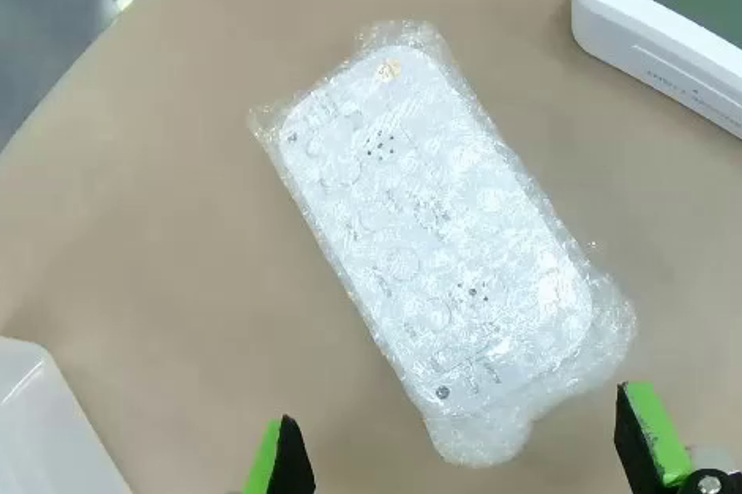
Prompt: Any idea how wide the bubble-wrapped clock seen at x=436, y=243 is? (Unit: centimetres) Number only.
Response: 7.6

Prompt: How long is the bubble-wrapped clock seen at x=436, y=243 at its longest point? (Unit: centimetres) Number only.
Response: 15.1

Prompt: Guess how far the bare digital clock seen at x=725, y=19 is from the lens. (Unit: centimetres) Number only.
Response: 19.5

